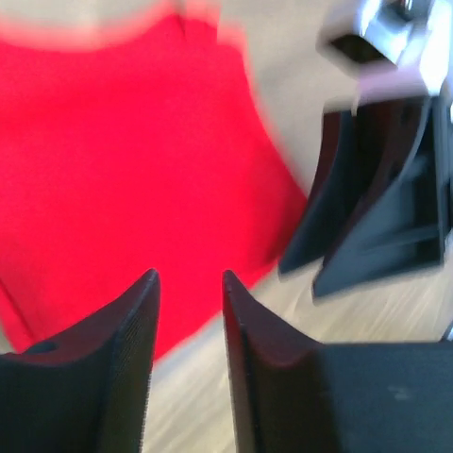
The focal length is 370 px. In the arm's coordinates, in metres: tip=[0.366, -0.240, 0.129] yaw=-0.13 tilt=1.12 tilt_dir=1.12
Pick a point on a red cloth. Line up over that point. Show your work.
Red cloth: pixel (83, 169)
Where the gripper would land: (107, 280)
Offset right in the picture ≈ -0.019 m
Offset up in the picture ≈ 0.068 m
Picture right, in the arm's axes = (cos(yaw), sin(yaw)) = (cos(-0.13), sin(-0.13)) = (0.992, -0.130)
Picture up, in the arm's axes = (-sin(yaw), cos(yaw)) = (0.130, 0.992)
Move = offset right · picture right + offset up · picture up = -0.019 · (0.992, -0.130) + 0.068 · (0.130, 0.992) = (-0.010, 0.070) m
Goal = tip + move = (0.366, -0.240) + (-0.010, 0.070) = (0.356, -0.170) m
Distance to move = √((-0.010)² + 0.070²) = 0.071 m
Lined up before moving (within 0.02 m)? 0.071 ≥ 0.02, so no
